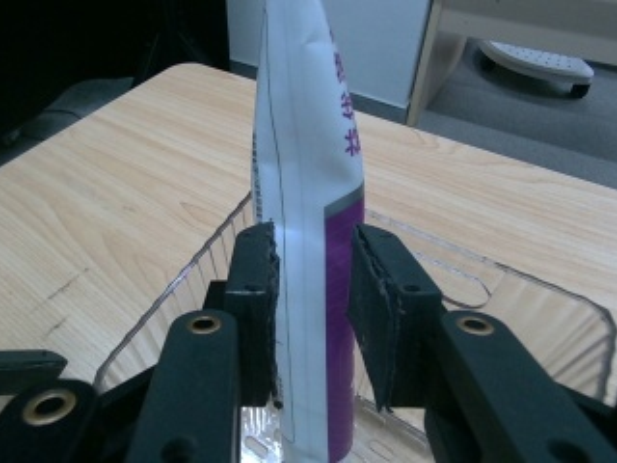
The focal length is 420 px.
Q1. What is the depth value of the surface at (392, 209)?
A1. Approximately 0.308 meters.

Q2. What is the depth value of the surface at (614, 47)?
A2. Approximately 1.043 meters.

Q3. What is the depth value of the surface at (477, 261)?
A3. Approximately 0.131 meters.

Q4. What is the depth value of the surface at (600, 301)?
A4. Approximately 0.261 meters.

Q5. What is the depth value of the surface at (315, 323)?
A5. Approximately 0.112 meters.

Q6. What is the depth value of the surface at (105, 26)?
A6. Approximately 1.340 meters.

